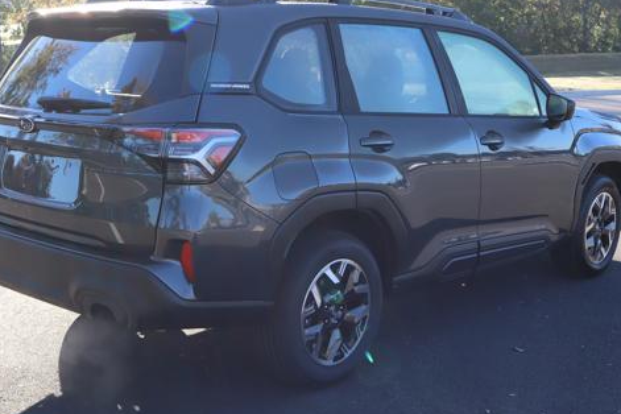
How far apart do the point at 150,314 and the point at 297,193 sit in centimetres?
83

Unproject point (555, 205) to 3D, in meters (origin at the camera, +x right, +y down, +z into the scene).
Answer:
(1.57, -0.01, 5.52)

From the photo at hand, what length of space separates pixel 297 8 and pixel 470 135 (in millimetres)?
1312

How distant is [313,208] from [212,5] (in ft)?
3.34

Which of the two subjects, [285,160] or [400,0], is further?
[400,0]

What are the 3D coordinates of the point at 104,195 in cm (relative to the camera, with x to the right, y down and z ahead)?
(-87, -5, 359)

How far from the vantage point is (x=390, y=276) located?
4465 millimetres

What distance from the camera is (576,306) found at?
5.53 metres

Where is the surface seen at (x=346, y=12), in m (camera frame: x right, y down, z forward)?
(0.18, -0.98, 4.32)

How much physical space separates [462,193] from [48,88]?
224 cm

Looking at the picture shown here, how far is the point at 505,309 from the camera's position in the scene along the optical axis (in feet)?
18.0

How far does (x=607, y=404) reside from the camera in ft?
13.4

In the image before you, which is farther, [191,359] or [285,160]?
[191,359]

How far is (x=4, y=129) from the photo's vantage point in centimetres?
397

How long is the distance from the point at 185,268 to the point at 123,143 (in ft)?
1.90

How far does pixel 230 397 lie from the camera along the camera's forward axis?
405 cm

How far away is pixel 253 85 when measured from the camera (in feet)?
12.2

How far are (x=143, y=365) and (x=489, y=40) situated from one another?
2787 millimetres

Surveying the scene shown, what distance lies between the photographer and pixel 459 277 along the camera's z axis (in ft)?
16.1

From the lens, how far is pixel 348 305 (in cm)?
423
